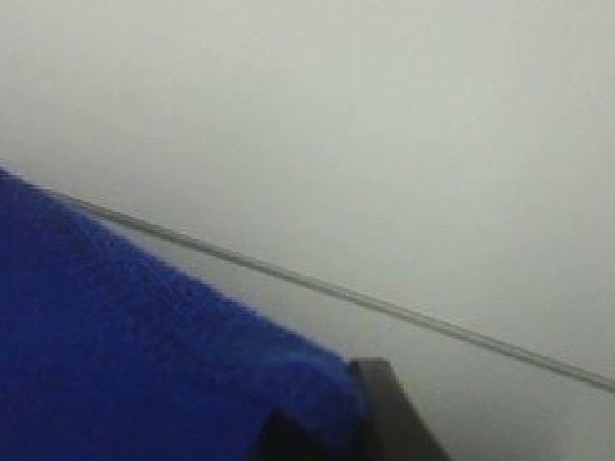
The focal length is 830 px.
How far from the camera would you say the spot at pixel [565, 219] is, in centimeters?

24.3 centimeters

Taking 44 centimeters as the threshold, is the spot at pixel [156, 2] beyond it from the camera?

no

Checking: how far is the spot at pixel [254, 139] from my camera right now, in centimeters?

26.5 centimeters

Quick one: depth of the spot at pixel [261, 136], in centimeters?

26.6 centimeters

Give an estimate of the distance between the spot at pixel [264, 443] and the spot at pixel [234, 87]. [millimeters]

194 millimeters

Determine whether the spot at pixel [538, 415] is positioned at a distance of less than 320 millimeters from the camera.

yes

